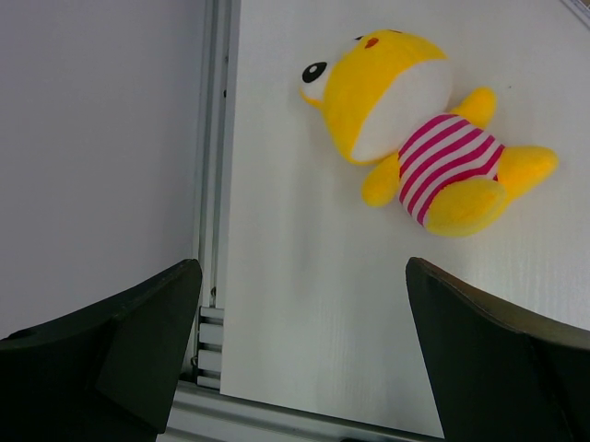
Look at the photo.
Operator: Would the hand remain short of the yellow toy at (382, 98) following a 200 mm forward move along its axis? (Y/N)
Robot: N
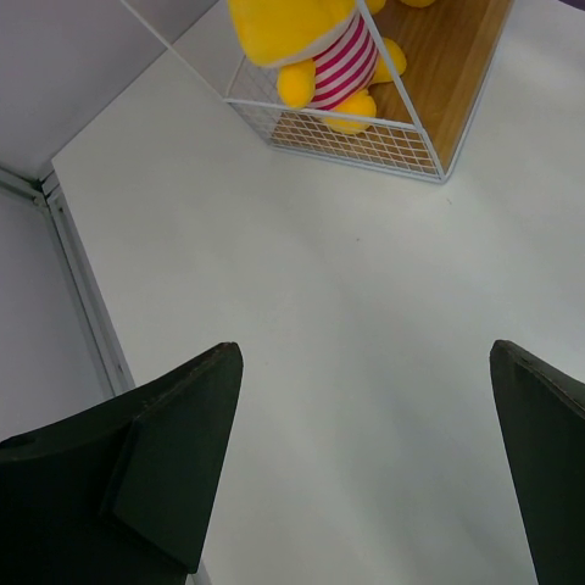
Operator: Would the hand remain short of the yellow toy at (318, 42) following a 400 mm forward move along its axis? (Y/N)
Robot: N
